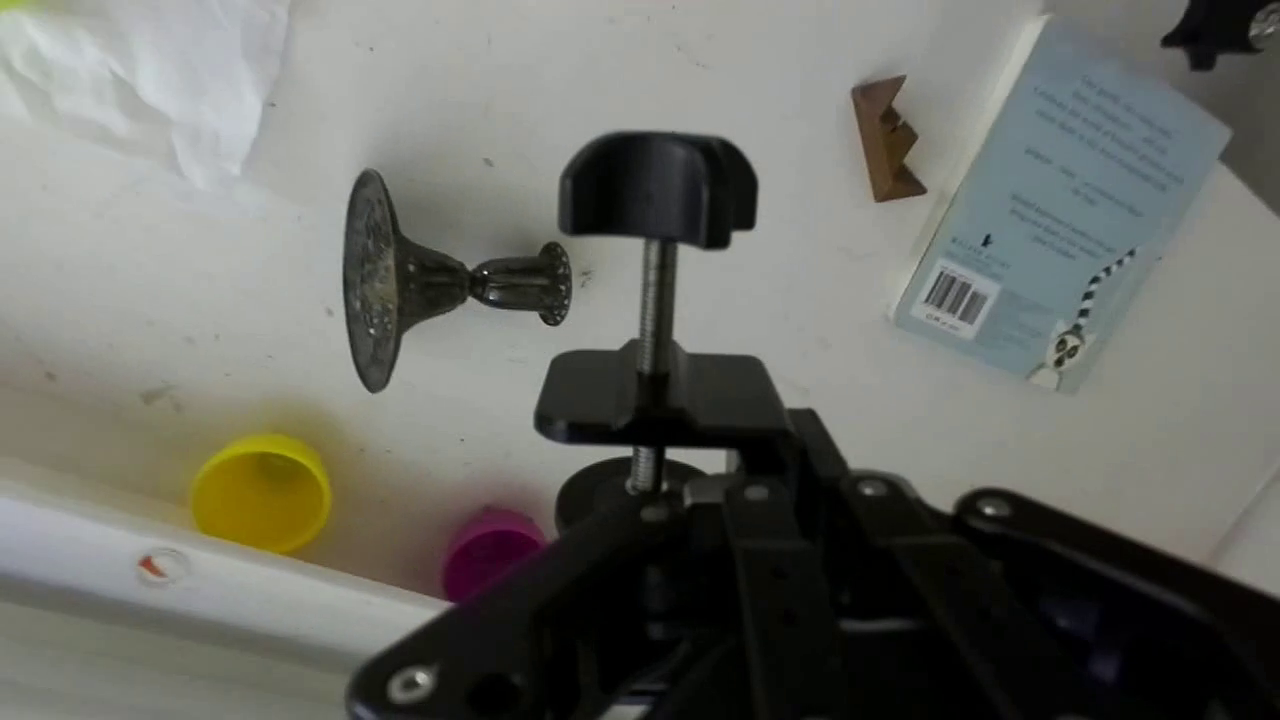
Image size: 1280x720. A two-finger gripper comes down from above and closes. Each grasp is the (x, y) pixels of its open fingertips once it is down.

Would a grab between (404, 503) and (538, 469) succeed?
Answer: No

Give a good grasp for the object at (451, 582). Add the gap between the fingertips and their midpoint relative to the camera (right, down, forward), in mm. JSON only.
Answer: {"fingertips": [[441, 511], [498, 538]], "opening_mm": 36, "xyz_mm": [-97, 88, 407]}

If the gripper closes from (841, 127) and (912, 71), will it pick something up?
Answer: Yes

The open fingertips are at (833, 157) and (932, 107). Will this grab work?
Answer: Yes

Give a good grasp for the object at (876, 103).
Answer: [[849, 155], [921, 127]]

